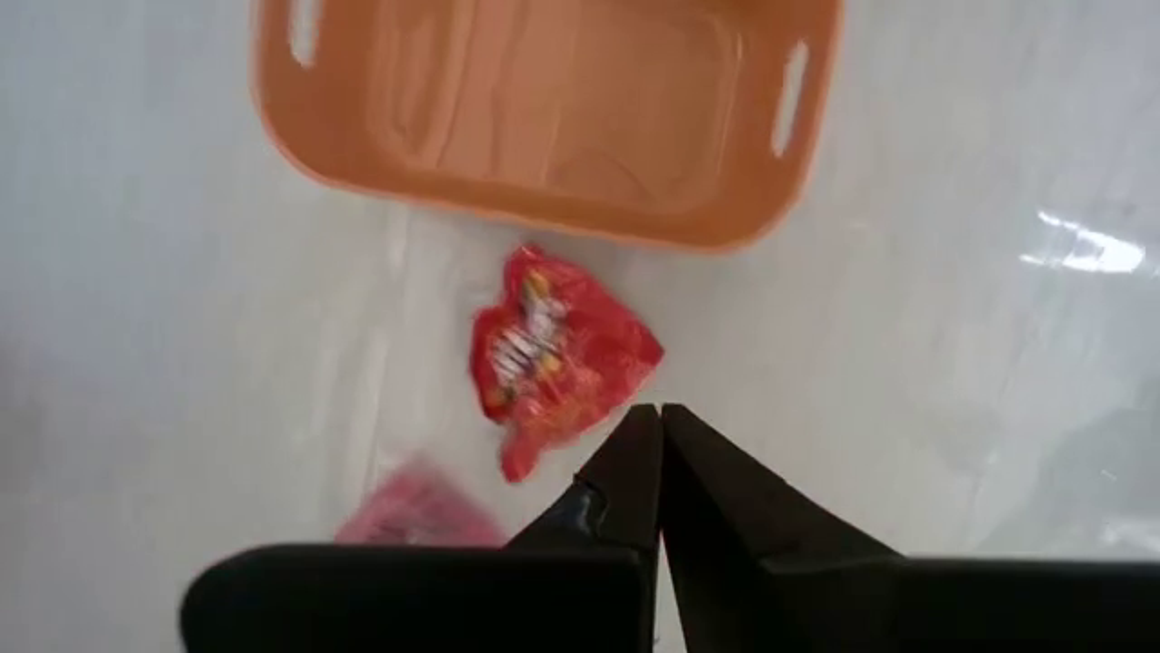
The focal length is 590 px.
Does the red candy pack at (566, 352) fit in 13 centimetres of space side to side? yes
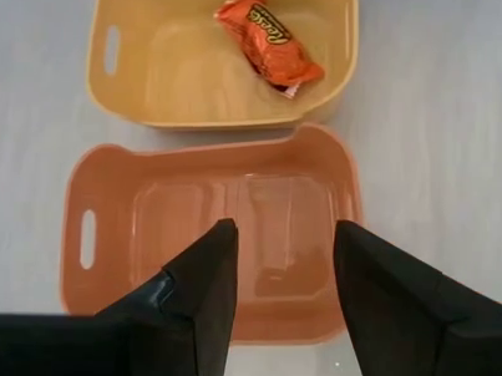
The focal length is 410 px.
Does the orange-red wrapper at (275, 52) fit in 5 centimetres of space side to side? yes
